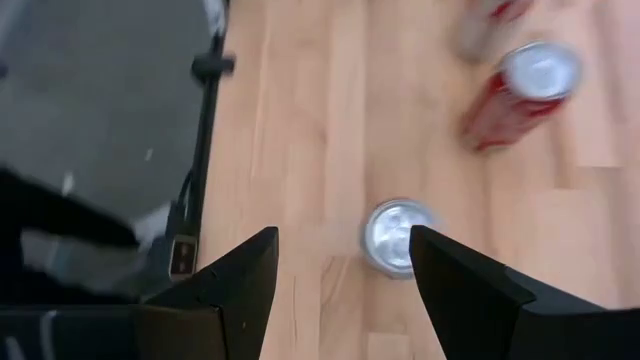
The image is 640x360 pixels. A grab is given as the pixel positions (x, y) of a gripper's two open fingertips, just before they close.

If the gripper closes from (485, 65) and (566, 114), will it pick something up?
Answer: Yes

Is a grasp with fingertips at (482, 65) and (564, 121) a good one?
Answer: Yes

